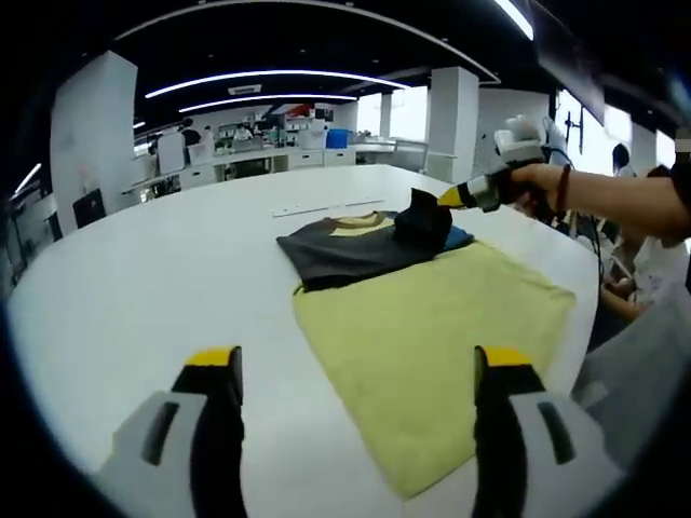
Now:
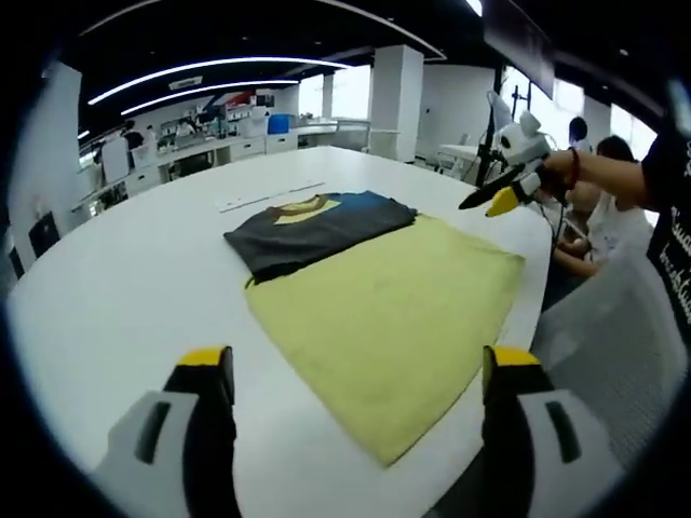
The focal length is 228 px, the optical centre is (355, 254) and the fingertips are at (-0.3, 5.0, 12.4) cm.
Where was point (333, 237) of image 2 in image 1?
[389, 255]
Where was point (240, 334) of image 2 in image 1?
[283, 342]
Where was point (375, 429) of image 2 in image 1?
[402, 459]
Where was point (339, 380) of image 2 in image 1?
[377, 404]
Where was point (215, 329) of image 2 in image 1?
[256, 334]
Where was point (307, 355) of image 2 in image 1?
[349, 374]
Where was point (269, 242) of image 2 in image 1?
[323, 252]
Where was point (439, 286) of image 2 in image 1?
[491, 316]
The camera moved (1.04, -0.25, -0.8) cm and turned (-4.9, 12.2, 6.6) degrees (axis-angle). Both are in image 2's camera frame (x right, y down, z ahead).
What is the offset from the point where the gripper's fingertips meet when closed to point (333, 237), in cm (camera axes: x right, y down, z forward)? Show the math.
Same point in image 1: (389, 255)
Lens distortion: small
Corrected for the turn = (389, 255) rotated by (4.9, -12.2, -6.6) degrees = (339, 234)
Shift in x = 339 - 333 = 6 px, too small to triangulate
Estimated depth ≈ 35.4 cm
Right of the camera ≈ -3.5 cm
Down from the camera ≈ -2.5 cm
From the fingertips = (right, down, depth) - fingertips = (-3.5, -2.5, 35.4) - (-0.3, 5.0, 12.4) = (-3.2, -7.5, 23.0) cm
Would closing now pinch that exact spot? no
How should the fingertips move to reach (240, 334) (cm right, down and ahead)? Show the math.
Same point in image 1: (283, 342)
Lens distortion: too large to triangulate
Estimated depth ≈ 20.2 cm
Right of the camera ≈ -11.8 cm
Down from the camera ≈ 8.2 cm
From the fingertips = (right, down, depth) - fingertips = (-11.8, 8.2, 20.2) - (-0.3, 5.0, 12.4) = (-11.5, 3.2, 7.8) cm
Would closing now pinch that exact spot? no
